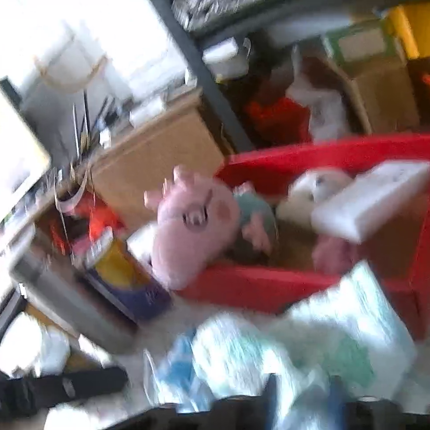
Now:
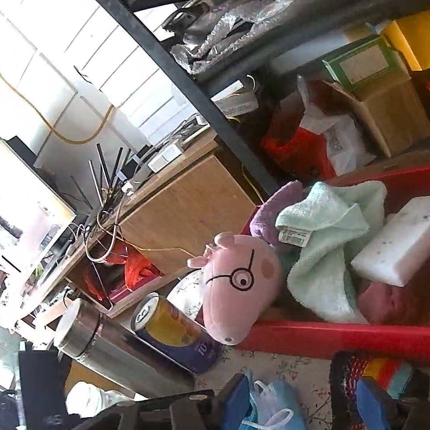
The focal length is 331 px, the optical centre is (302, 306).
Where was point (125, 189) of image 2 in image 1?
[102, 140]
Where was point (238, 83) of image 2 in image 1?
[233, 45]
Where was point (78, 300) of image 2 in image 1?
[33, 231]
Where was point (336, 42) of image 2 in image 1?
[339, 22]
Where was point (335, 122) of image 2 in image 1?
[322, 97]
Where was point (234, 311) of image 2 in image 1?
[184, 252]
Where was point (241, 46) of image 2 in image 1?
[241, 8]
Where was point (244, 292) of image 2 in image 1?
[196, 234]
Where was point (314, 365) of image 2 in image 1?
[261, 322]
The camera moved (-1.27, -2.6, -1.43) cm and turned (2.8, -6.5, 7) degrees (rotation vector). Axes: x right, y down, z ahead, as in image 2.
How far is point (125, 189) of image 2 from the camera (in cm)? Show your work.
Match in image 1: (102, 140)
Lens distortion: too large to triangulate
Estimated depth ≈ 75.9 cm
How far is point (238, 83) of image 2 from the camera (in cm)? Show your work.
Match in image 1: (233, 45)
Lens distortion: too large to triangulate
Estimated depth ≈ 74.0 cm
